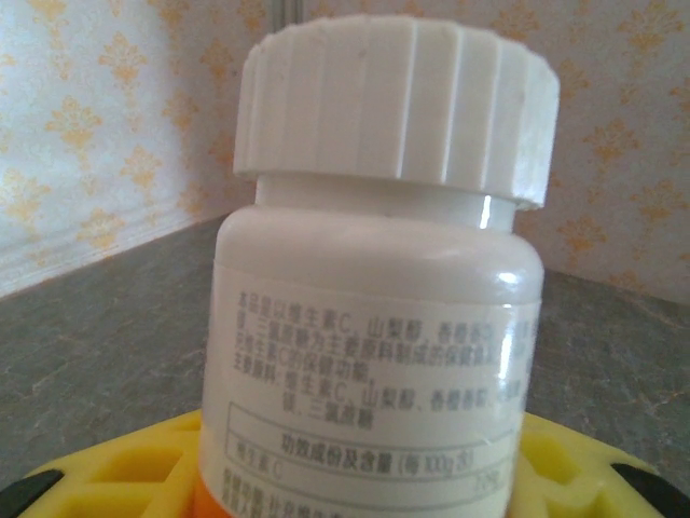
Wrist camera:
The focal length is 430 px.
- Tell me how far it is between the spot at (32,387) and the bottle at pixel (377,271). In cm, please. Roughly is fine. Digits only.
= 38
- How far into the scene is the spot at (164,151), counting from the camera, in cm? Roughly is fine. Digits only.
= 56
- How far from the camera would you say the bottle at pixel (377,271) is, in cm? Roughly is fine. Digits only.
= 5
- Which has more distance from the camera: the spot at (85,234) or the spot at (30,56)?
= spot at (85,234)
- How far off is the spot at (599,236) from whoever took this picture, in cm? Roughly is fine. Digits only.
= 56
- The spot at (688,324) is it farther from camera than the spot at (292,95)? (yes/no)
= Yes
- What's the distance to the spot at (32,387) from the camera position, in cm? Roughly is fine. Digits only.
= 33
